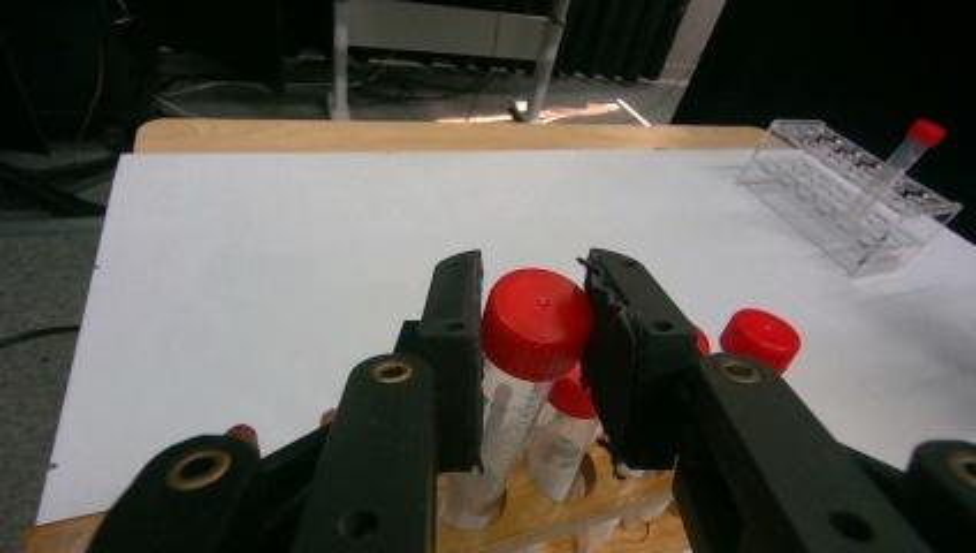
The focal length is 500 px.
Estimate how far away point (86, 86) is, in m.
1.172
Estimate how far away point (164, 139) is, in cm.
42.4
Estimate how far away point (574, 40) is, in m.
2.337
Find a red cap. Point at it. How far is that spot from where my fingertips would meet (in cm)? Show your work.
Where the fingertips would meet: at (530, 310), depth ≈ 11.4 cm
Red cap: at (537, 323), depth ≈ 8.8 cm
Ahead = object depth − fingertip depth = 8.8 − 11.4 = -2.6 cm
Right of the fingertips ≈ -0.1 cm
Down from the fingertips ≈ 0.1 cm
Straight-line distance = √(ahead² + right² + down²) = √((-2.6)² + (-0.1)² + 0.1²) = 2.6 cm
